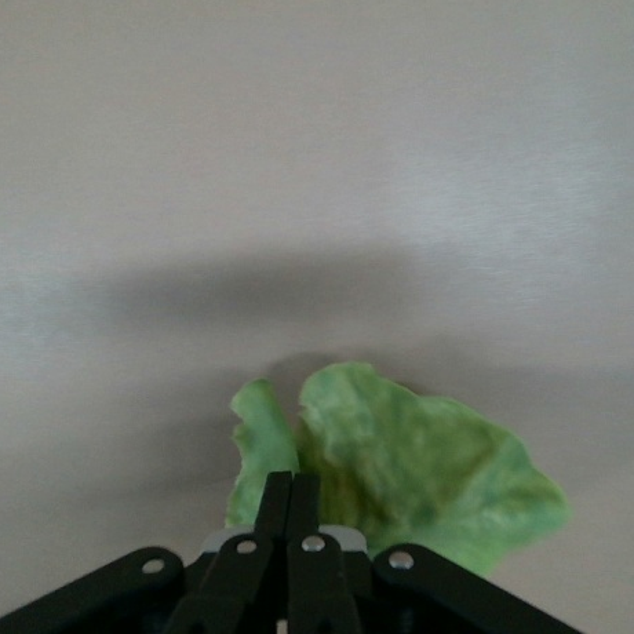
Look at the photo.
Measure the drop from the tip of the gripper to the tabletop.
The tips are 66 millimeters up.
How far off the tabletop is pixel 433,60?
It's 0 millimeters up.
